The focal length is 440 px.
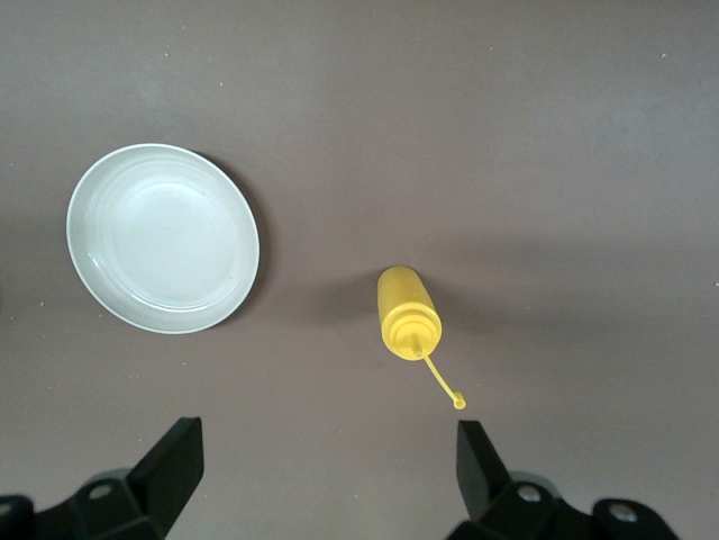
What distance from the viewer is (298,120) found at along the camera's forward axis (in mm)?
436

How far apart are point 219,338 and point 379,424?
0.21 m

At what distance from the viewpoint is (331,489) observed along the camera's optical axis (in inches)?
21.55

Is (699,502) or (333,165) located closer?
(333,165)

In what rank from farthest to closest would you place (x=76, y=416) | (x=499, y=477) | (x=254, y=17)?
(x=76, y=416)
(x=254, y=17)
(x=499, y=477)

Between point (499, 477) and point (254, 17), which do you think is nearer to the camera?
point (499, 477)

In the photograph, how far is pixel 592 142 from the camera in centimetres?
43.6

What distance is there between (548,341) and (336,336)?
241 millimetres

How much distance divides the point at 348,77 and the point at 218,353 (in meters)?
0.33

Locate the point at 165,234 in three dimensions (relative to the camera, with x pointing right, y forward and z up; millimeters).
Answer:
(-209, 460, 40)

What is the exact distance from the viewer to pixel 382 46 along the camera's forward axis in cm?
41.7

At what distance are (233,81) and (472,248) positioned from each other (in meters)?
0.30

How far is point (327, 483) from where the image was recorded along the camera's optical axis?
1.788 feet

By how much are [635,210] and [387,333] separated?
310 mm

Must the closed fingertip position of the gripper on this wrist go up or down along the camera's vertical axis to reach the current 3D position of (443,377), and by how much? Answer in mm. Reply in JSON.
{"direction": "down", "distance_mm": 63}

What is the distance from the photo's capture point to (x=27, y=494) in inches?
21.79

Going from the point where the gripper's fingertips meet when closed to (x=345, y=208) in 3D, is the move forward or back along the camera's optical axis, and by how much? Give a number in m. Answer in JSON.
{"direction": "forward", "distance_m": 0.293}

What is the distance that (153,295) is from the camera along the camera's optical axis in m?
0.48

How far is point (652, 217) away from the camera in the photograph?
0.45m

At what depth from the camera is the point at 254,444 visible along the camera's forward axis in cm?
53.2

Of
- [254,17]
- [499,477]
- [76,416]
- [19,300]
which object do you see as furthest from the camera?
[76,416]

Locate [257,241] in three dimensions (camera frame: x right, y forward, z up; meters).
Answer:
(-0.106, 0.441, 0.031)

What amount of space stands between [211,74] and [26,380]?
420mm

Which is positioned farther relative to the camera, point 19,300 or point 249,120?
point 19,300

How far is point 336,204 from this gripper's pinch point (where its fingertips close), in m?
0.32

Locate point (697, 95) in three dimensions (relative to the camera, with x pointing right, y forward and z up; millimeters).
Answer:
(330, 425, 174)

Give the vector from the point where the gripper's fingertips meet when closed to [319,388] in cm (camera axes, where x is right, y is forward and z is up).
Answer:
(-3.9, 34.8, -7.8)
